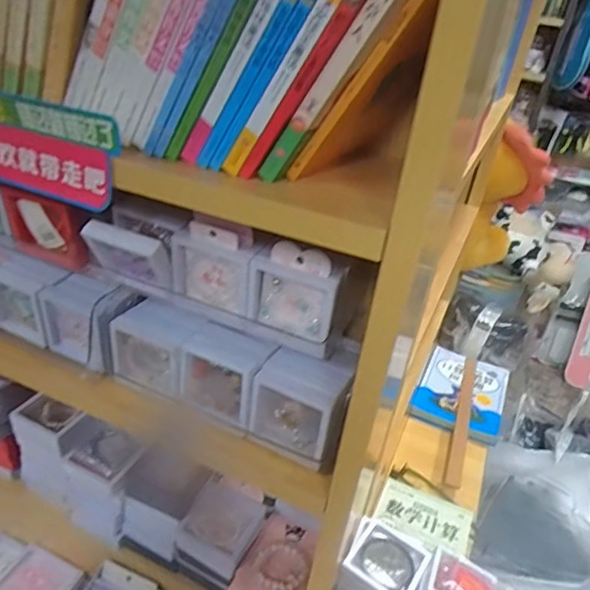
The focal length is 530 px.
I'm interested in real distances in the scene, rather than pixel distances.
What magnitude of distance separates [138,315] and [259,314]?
0.164m

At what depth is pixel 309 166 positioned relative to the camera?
1.521ft

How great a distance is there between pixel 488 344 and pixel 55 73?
1.345 m

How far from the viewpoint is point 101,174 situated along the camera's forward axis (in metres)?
0.482

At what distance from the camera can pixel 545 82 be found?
2.416 m

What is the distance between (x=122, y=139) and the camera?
1.545ft

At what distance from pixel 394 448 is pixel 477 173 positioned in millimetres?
691

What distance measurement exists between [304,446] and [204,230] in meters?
0.253

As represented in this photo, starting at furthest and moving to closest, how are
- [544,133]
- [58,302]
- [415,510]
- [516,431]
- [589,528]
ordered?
[544,133], [516,431], [589,528], [415,510], [58,302]

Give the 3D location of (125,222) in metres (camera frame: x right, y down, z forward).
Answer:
(-0.198, -0.085, 0.620)

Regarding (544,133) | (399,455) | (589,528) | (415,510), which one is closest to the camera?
(415,510)

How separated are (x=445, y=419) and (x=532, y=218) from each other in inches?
57.94

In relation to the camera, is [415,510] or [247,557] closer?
[247,557]

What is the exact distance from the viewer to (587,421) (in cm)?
175.1

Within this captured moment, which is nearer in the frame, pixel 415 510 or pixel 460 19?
pixel 460 19

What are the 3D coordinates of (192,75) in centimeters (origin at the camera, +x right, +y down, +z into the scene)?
(-8.1, -17.3, 41.9)

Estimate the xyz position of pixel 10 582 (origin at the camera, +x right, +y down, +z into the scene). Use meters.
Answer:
(-0.442, 0.446, 0.826)

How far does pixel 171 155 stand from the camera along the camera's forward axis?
1.536 feet

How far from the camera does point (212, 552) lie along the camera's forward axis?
69.9 cm

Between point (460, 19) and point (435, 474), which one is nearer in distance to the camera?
point (460, 19)

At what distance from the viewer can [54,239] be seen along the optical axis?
0.640 meters

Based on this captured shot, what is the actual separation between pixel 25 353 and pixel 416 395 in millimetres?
970

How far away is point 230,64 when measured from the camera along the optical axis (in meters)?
0.404
